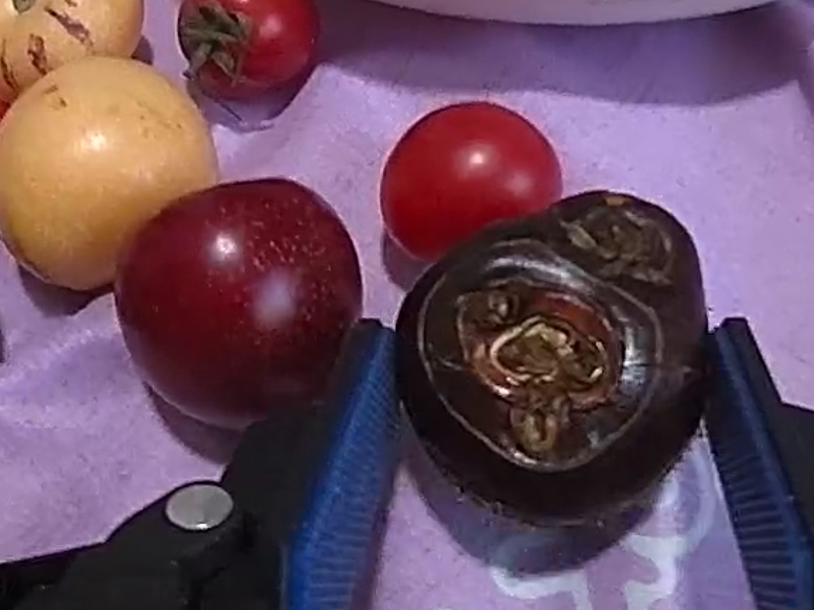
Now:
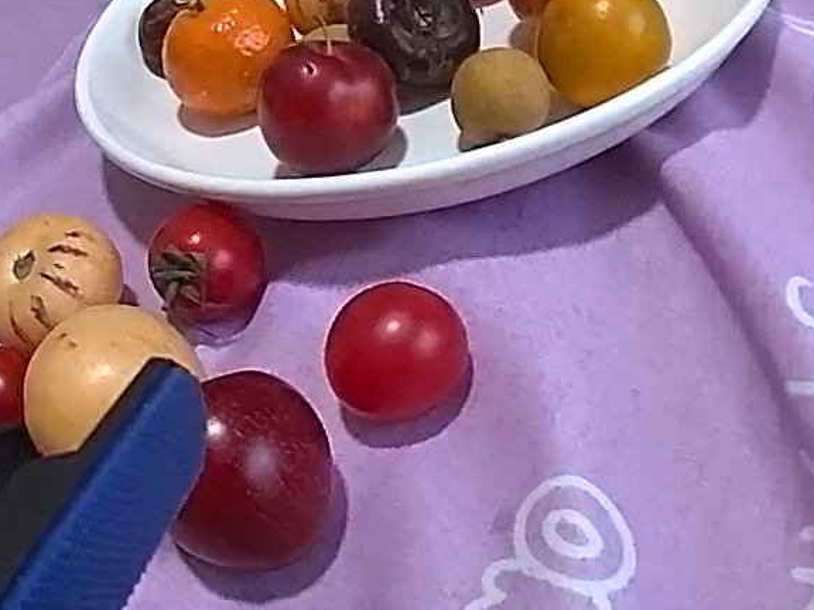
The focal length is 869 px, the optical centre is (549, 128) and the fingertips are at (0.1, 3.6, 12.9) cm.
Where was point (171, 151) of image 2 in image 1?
out of view
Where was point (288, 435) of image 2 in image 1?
[319, 274]
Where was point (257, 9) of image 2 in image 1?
out of view
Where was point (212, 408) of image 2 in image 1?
[228, 222]
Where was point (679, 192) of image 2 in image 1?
out of view
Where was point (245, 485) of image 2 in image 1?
[250, 327]
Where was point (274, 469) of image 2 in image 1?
[292, 314]
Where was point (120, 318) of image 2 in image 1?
[129, 78]
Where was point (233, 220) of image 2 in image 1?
out of view
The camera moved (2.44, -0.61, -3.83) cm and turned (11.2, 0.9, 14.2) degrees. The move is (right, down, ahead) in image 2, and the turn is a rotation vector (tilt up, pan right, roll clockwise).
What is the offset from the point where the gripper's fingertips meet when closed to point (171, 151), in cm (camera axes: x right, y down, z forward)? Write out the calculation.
In image 1: out of view, so can't triangulate
Depth by eye ≈ 26.9 cm
Right of the camera ≈ -12.5 cm
Down from the camera ≈ 0.8 cm
Offset = (right, down, depth) − fingertips = (-12.5, 0.8, 26.9) − (0.1, 3.6, 12.9) = (-12.6, -2.8, 14.0) cm
Between the fingers? no
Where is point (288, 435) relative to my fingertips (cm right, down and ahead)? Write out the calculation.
In image 1: (319, 274)
Lens distortion: too large to triangulate
Depth by eye ≈ 15.6 cm
Right of the camera ≈ -5.1 cm
Down from the camera ≈ 6.0 cm
Offset = (right, down, depth) − fingertips = (-5.1, 6.0, 15.6) − (0.1, 3.6, 12.9) = (-5.2, 2.4, 2.7) cm
Between the fingers? no
